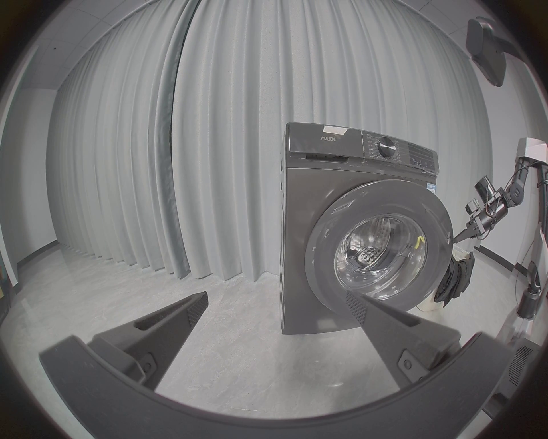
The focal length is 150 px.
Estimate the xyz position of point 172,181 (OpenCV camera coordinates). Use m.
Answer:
(-0.637, -0.237, 0.814)

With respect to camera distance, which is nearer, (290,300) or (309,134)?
(309,134)

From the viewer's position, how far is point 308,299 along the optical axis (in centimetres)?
50.5

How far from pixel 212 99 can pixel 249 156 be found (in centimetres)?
40.0

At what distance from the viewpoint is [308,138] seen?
0.353 metres

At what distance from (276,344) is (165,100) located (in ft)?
4.862

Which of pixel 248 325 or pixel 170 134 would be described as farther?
pixel 170 134

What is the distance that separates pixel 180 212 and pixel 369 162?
95.5 centimetres

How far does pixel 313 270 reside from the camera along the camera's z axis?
1.419 feet

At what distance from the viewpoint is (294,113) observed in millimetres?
760

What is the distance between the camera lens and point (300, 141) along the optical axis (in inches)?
13.93

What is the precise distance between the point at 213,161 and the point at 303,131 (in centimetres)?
58.5

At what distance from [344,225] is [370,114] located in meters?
0.837

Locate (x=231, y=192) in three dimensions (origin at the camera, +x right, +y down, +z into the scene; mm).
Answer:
(-254, -158, 860)

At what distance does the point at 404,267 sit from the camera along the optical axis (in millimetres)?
477

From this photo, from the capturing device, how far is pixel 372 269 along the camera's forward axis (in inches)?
20.64

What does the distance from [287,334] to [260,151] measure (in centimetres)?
97.7

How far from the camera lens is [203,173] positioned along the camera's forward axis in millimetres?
800

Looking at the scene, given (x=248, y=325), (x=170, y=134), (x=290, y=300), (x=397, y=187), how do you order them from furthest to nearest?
(x=170, y=134)
(x=248, y=325)
(x=290, y=300)
(x=397, y=187)

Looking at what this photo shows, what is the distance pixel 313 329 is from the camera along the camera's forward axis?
0.566 m

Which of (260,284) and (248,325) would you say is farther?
(260,284)

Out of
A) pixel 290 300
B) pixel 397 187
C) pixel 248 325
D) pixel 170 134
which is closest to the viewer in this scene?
pixel 397 187

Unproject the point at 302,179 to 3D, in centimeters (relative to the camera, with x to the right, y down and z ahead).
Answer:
(7.8, -10.6, 38.9)
